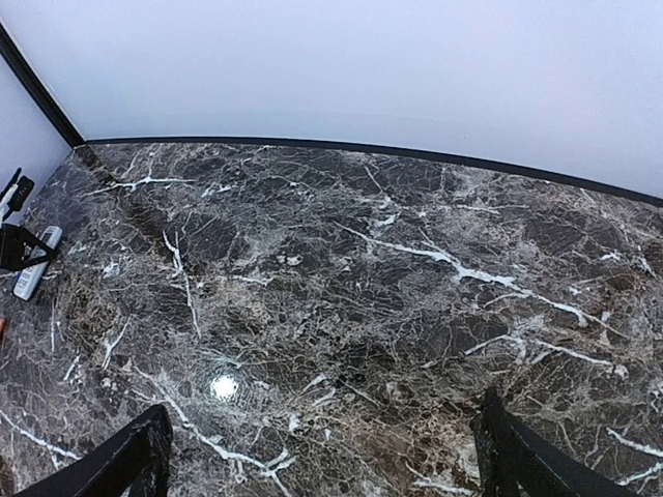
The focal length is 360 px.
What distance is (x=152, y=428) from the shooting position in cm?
8.2

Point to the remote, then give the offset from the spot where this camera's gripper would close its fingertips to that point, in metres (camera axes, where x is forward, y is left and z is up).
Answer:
(31,271), offset (0.337, 0.459, 0.016)

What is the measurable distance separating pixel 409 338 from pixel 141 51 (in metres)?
0.53

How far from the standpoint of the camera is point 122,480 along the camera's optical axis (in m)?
0.06

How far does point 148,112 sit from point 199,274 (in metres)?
0.36

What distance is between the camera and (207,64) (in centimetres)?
43.2

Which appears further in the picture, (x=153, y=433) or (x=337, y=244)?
(x=337, y=244)

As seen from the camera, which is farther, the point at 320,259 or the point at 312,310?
the point at 320,259

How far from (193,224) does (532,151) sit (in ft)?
1.44

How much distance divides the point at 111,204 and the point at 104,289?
164mm

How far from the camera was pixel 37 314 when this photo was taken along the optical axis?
1.343 ft

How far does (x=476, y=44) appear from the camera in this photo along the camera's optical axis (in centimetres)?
29.8

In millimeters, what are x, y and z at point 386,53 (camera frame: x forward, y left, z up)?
(346, -72, 216)

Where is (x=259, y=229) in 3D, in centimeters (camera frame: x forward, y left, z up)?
(40.2, 7.1, 2.3)

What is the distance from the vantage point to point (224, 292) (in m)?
0.36

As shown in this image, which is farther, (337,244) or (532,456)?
(337,244)

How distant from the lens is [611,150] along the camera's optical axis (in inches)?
12.53

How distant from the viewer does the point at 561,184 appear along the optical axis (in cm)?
35.1
